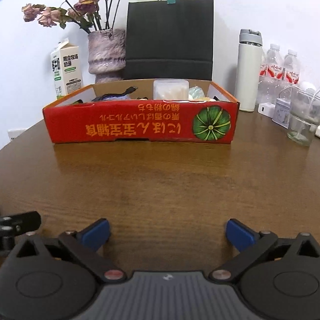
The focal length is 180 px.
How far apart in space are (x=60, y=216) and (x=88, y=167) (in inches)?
3.29

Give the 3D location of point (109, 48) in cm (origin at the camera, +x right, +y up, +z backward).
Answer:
(-15.0, 32.9, -45.4)

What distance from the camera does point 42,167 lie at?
0.236 m

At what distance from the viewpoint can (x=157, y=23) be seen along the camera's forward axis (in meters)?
0.400

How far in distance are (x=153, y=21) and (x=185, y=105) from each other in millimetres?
352

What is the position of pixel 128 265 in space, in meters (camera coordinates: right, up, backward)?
(-0.025, -0.078, -0.119)

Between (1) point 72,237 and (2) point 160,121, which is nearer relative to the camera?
(1) point 72,237

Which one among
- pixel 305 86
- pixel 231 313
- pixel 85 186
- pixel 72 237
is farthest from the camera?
pixel 305 86

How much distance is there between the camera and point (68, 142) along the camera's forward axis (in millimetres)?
296

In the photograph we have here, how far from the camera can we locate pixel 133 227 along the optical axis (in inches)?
5.93

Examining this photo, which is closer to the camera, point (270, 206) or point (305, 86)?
point (270, 206)

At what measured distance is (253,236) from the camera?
8.5 cm

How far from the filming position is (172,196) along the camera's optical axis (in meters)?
0.181

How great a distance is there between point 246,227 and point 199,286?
70mm

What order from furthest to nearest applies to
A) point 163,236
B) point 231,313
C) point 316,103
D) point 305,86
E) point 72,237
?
1. point 305,86
2. point 316,103
3. point 163,236
4. point 72,237
5. point 231,313

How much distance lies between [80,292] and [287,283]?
6.6 cm

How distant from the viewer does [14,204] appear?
0.170 metres

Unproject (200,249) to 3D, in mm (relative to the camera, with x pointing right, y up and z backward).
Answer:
(31, -70, -129)

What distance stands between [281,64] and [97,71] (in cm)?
56.1

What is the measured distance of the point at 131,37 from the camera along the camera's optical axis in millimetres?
432

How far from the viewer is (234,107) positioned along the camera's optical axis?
0.237 m

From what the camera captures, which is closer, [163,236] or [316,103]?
[163,236]

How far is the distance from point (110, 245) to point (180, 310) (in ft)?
0.366
